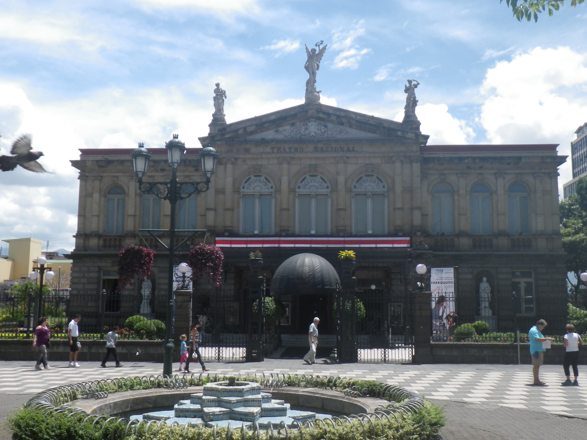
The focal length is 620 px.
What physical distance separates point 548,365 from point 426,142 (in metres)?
18.6

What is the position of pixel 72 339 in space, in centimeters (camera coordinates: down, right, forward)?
(399, -737, 2084)

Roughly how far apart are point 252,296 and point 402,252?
45.8 feet

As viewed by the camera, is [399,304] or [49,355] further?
[399,304]

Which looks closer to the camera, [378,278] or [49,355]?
[49,355]

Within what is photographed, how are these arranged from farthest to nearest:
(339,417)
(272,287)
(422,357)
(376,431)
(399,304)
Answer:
1. (399,304)
2. (272,287)
3. (422,357)
4. (339,417)
5. (376,431)

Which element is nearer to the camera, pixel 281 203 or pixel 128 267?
pixel 128 267

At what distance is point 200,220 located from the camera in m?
38.4

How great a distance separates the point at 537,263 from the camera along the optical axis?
3614cm

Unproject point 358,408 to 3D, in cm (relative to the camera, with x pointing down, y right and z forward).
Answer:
(323, 111, 1066)

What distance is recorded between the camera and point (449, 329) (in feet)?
88.4

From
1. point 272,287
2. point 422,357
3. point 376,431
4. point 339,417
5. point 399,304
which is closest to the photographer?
point 376,431

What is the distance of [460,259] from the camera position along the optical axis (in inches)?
1426

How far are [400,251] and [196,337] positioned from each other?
53.1 feet

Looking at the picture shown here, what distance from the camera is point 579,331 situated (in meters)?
27.1

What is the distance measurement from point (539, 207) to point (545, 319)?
6795 millimetres

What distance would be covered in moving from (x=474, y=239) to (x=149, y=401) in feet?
93.4

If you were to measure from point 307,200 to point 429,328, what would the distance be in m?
16.6

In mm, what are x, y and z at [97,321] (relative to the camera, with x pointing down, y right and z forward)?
(5764, -11172, 35668)

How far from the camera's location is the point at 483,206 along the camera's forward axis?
37646mm

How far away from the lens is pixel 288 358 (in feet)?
79.7

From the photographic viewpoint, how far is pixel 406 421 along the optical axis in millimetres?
8513

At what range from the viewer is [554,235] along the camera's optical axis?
120 feet
